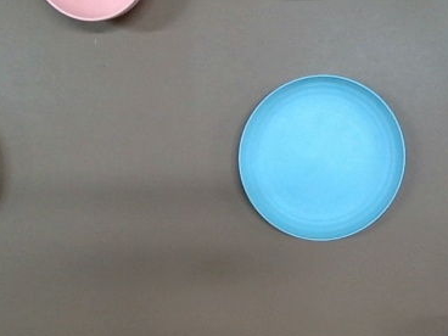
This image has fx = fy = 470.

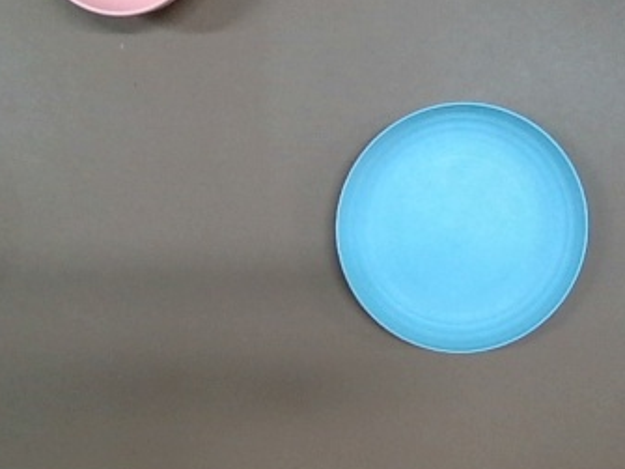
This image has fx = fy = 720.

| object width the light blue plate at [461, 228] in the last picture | 20.5 centimeters |
